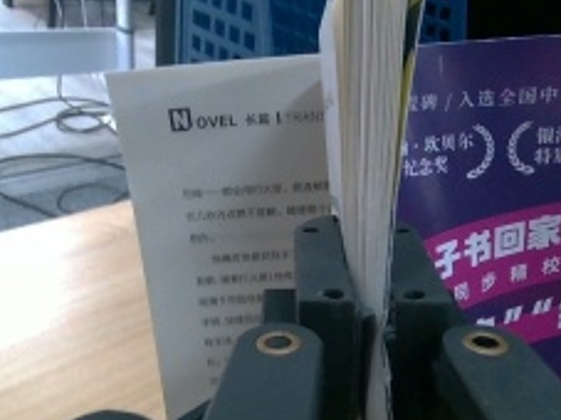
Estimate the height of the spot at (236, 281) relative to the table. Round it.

7 inches

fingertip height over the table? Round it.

8 inches

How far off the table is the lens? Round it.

10 inches

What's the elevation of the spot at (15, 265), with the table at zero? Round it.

0 inches

